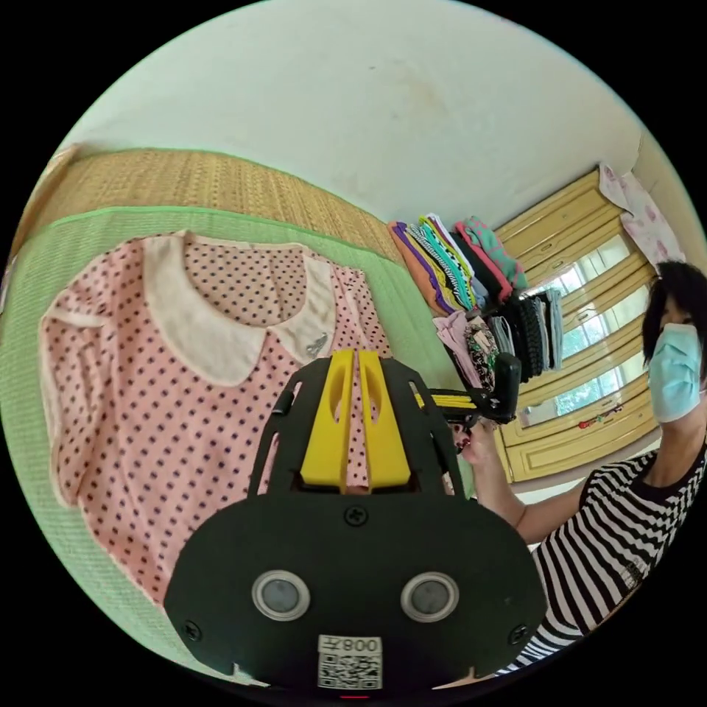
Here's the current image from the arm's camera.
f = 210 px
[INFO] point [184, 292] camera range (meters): 0.212
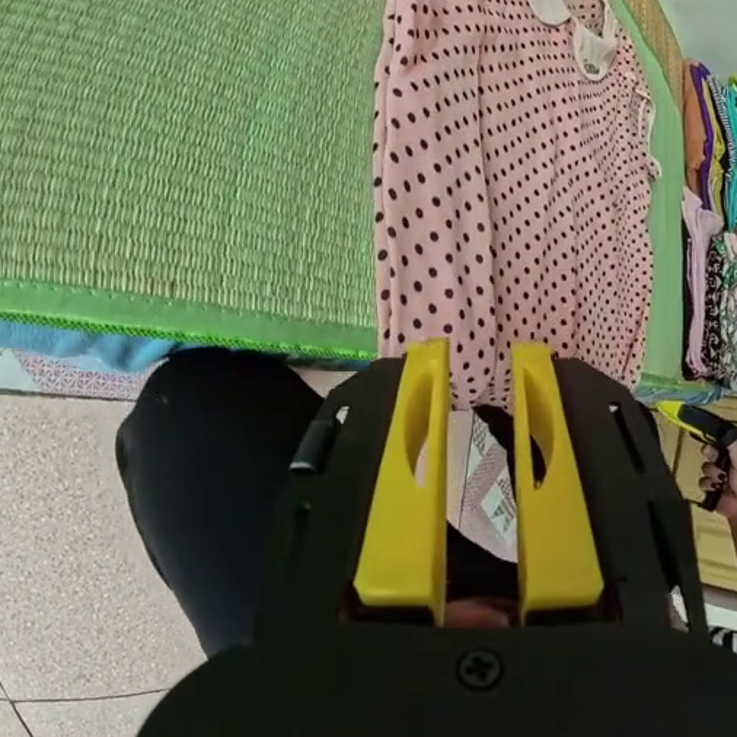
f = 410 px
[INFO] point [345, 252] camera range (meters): 0.293
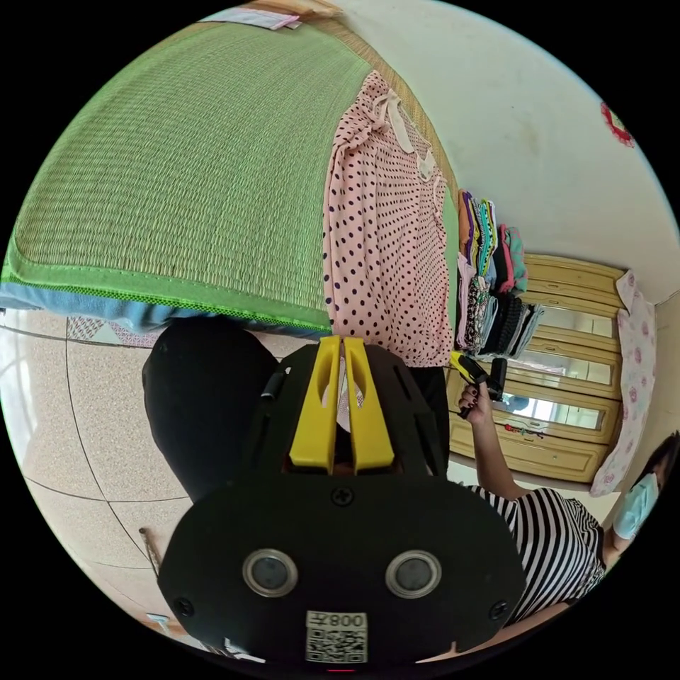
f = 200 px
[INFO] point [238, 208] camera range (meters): 0.153
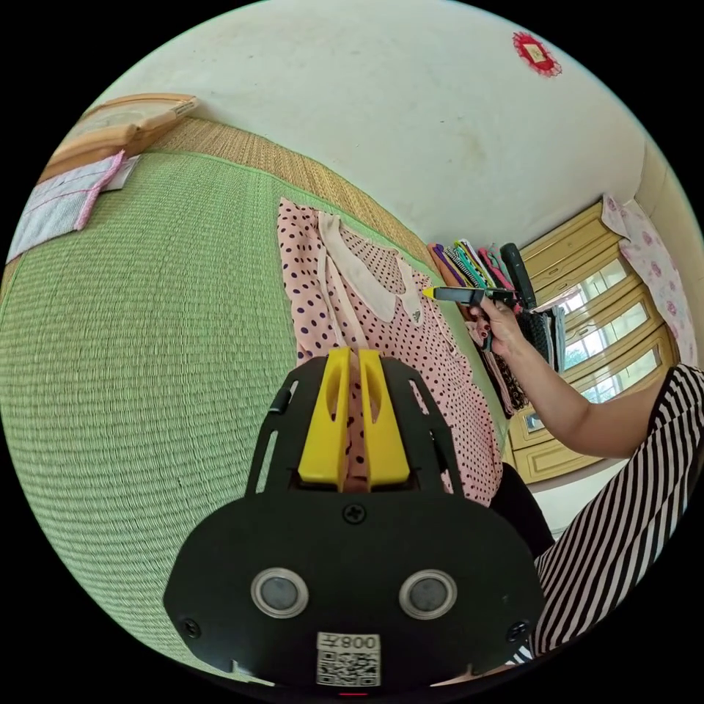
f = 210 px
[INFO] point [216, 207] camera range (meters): 0.201
